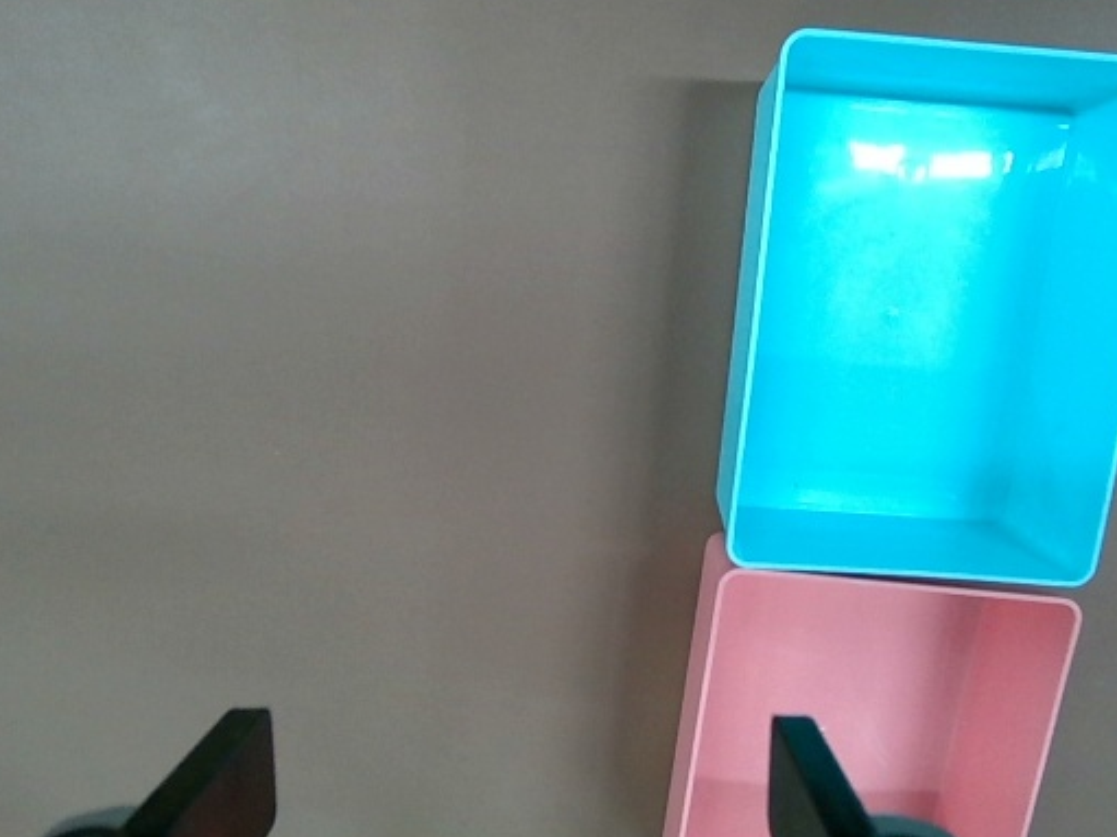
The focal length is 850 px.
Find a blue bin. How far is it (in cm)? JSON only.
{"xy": [960, 202], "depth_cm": 59.0}
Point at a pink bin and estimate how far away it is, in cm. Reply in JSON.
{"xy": [932, 685], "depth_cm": 66.2}
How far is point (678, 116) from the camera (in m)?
0.573
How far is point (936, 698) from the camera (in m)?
0.665
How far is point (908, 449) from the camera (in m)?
0.626
